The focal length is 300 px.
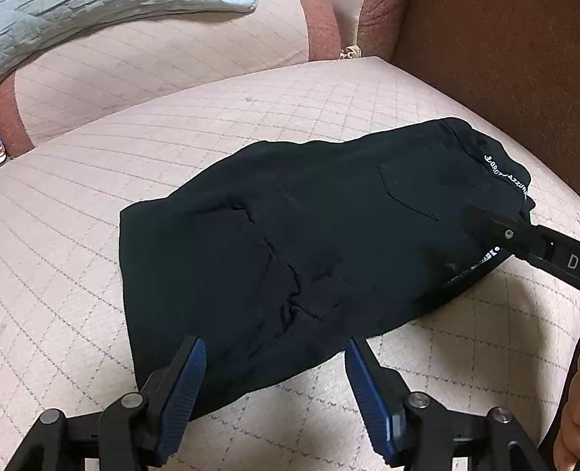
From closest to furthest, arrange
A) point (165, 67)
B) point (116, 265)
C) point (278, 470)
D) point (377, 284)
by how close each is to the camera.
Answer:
point (278, 470) < point (377, 284) < point (116, 265) < point (165, 67)

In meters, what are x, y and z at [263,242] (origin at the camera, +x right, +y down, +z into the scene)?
(-0.019, 0.005, 0.219)

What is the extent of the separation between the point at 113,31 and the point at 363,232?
1.917 ft

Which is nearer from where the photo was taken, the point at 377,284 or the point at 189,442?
the point at 189,442

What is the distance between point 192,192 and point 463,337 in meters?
0.243

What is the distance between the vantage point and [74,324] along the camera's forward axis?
0.180 meters

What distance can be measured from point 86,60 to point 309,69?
43.9 cm

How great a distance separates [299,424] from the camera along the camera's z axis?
14.2 cm

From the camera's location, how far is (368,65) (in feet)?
1.858

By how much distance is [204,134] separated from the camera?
351 millimetres

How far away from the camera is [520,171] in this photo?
0.826 ft

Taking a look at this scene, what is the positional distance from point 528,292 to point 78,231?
0.427 meters

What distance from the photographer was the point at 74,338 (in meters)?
0.173

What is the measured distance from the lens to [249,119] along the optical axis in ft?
1.222

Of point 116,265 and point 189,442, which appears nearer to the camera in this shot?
point 189,442

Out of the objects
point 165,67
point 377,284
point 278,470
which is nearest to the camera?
point 278,470

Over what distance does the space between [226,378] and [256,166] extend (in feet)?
0.624

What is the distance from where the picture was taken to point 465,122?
28.4 centimetres

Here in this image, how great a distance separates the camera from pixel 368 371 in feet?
0.290

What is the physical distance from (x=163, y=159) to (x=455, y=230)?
0.311m

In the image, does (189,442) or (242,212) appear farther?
(242,212)

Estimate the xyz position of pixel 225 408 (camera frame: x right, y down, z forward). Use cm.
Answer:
(-3.6, 9.8, 14.7)

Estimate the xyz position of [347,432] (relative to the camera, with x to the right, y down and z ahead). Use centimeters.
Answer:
(3.4, 10.9, 13.8)
